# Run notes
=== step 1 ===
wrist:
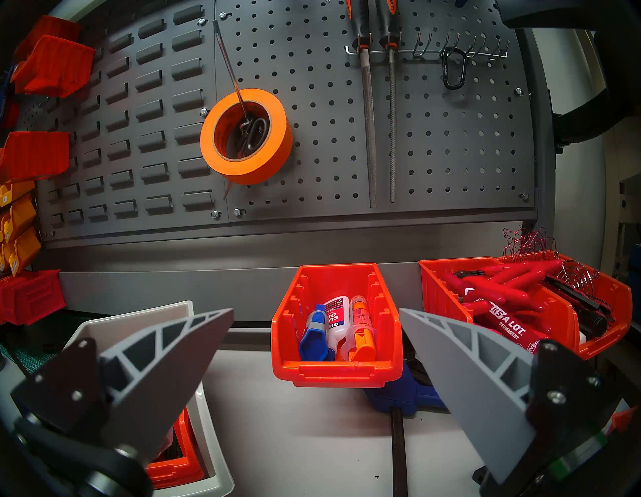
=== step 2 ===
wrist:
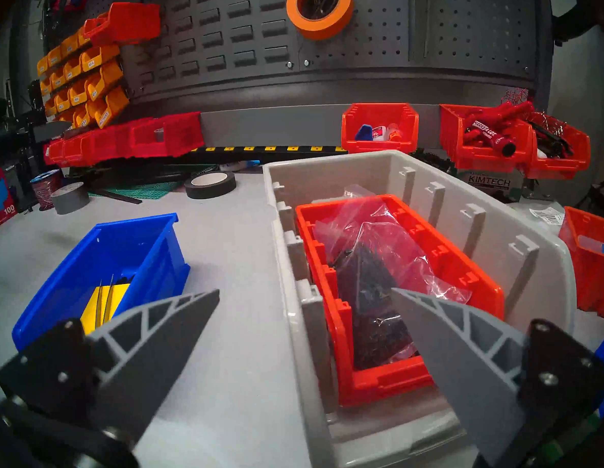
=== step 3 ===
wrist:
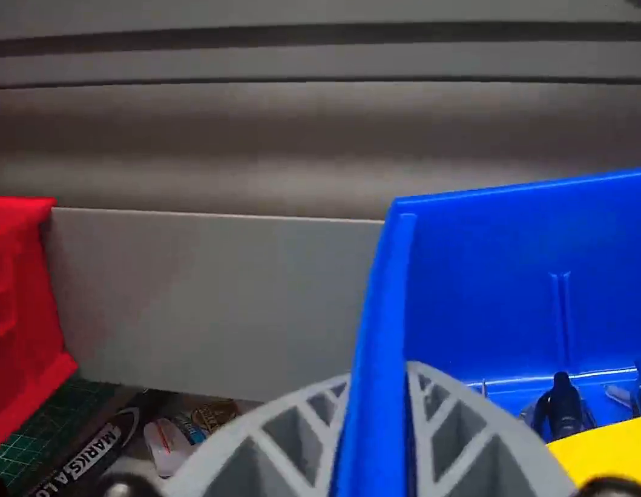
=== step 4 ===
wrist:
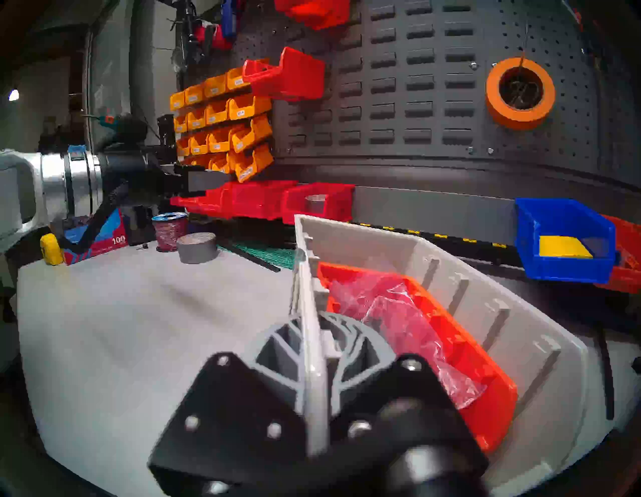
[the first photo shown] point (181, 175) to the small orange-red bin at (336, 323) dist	32 cm.
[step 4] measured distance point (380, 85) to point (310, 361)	55 cm.
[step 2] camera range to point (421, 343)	9 cm.
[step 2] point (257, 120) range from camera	52 cm.
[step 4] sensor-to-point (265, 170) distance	71 cm.
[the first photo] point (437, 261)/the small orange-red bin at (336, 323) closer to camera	The small orange-red bin at (336, 323).
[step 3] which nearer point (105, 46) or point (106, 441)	Point (105, 46).
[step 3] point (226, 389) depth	25 cm.
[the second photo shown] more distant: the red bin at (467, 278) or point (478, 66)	Point (478, 66).
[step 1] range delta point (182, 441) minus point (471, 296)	-5 cm.
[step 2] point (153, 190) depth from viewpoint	57 cm.
